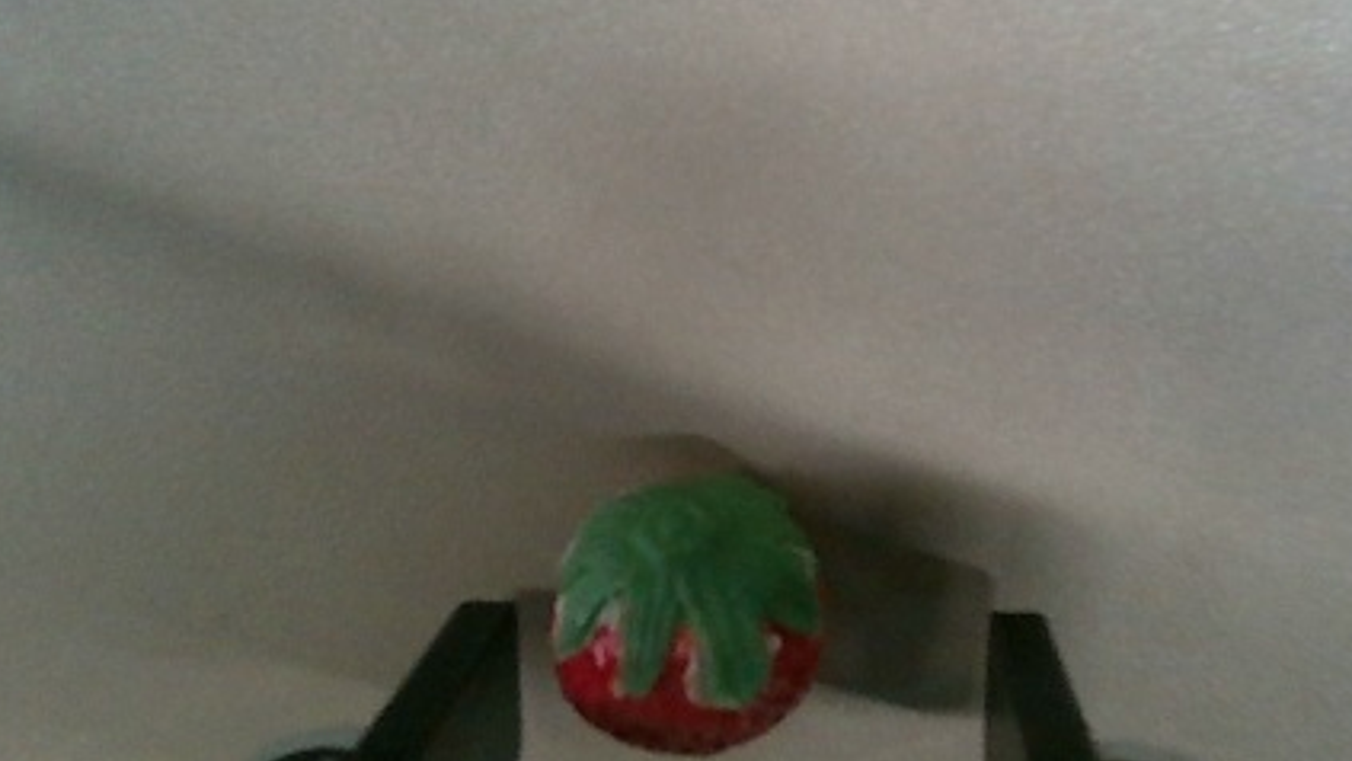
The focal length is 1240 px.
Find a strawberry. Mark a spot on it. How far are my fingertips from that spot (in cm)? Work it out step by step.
Where the fingertips would meet: pixel (750, 712), depth ≈ 16.4 cm
Strawberry: pixel (685, 631), depth ≈ 12.9 cm
Ahead = object depth − fingertip depth = 12.9 − 16.4 = -3.5 cm
Right of the fingertips ≈ -0.5 cm
Down from the fingertips ≈ -2.2 cm
Total distance = √(ahead² + right² + down²) = √((-3.5)² + (-0.5)² + (-2.2)²) = 4.2 cm
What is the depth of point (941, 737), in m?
0.160
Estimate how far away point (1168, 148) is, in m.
0.139
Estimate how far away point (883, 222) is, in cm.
14.2
